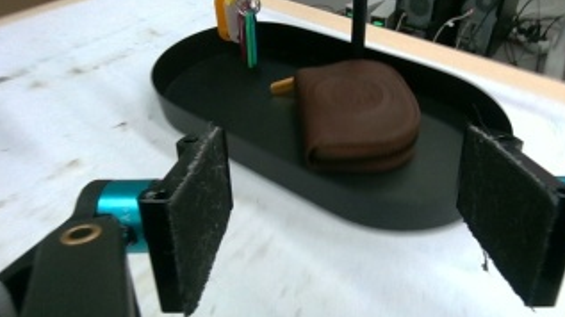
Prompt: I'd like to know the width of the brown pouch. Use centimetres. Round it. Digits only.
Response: 8

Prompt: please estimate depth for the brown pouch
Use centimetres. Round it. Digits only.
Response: 27

